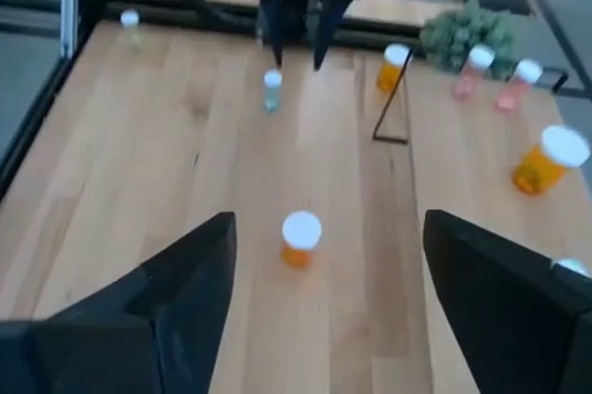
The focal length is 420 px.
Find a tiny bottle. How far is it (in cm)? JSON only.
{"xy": [272, 78], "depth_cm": 62.5}
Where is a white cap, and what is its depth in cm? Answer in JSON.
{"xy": [564, 144], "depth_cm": 40.2}
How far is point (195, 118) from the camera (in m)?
0.642
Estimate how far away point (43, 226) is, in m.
0.509
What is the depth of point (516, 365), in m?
0.070
